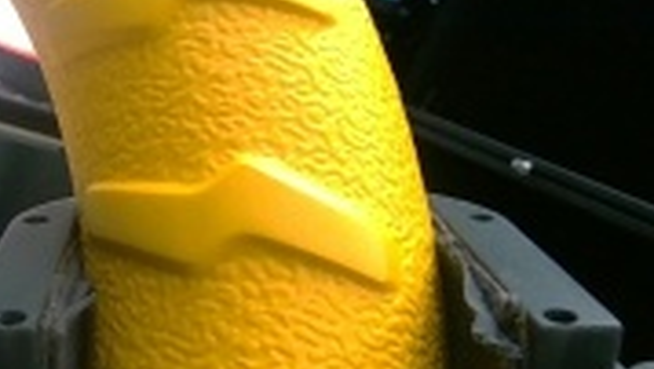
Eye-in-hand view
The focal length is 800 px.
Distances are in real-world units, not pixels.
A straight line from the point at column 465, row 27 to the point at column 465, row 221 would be 1.342 m long.
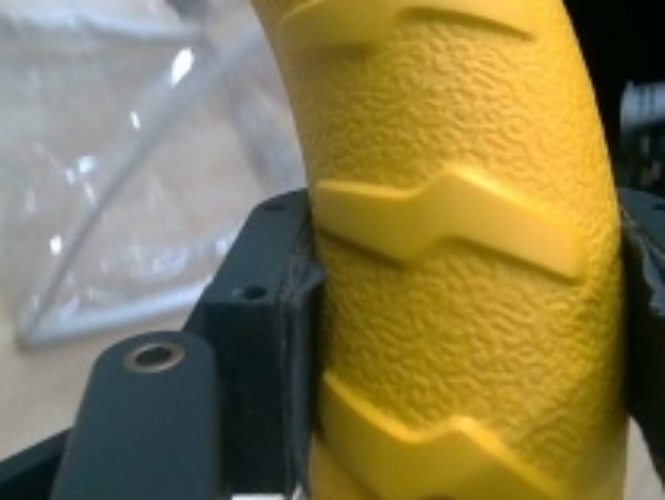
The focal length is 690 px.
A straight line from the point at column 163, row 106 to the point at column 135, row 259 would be 0.140 m long.
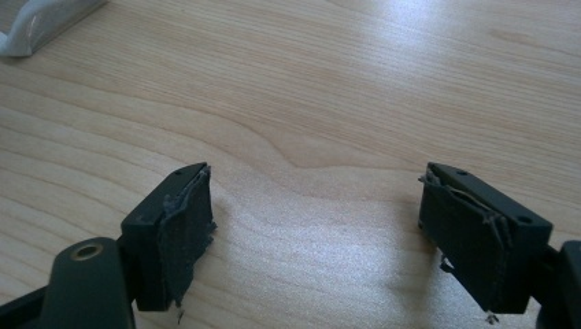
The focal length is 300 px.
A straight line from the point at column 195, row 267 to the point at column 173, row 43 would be 0.114 m long.
